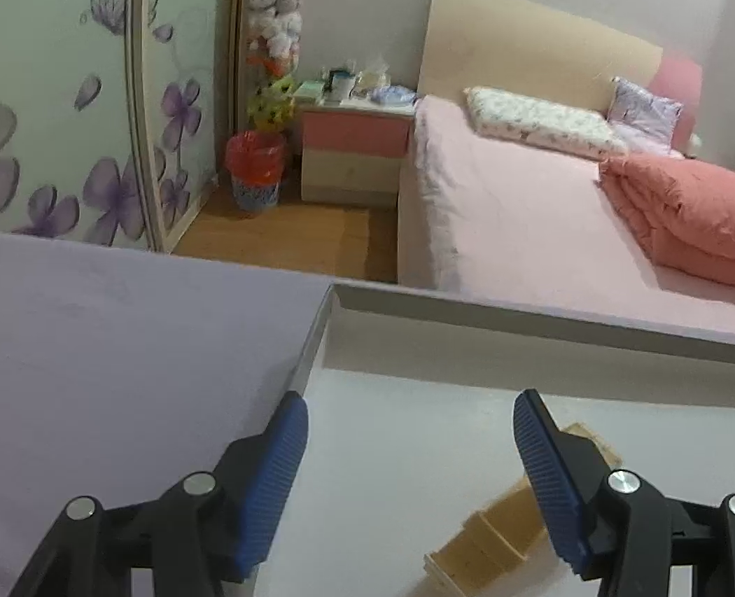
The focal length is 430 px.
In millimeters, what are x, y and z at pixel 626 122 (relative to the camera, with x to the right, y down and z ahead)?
(1194, -837, 1626)

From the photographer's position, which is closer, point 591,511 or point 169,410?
point 591,511

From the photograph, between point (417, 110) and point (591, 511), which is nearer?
point (591, 511)

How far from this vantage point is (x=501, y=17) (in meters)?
1.544

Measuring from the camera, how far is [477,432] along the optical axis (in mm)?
189

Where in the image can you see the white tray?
(552,329)

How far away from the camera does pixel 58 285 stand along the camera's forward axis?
0.241 m

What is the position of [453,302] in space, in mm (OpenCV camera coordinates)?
(43, 2, 210)

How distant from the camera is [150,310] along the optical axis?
0.233 m

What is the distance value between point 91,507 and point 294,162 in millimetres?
1967

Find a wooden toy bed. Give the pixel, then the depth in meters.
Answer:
(492, 531), 0.107 meters

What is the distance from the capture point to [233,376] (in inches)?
8.04

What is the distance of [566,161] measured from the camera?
4.636 feet

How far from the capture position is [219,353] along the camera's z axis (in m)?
0.214

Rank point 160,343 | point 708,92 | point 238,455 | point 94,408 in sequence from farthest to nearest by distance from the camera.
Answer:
point 708,92 → point 160,343 → point 94,408 → point 238,455

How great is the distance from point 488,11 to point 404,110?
63.4 cm

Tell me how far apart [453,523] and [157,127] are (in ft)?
4.900

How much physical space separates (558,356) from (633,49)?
2.128m

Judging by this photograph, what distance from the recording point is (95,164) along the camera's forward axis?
3.259ft
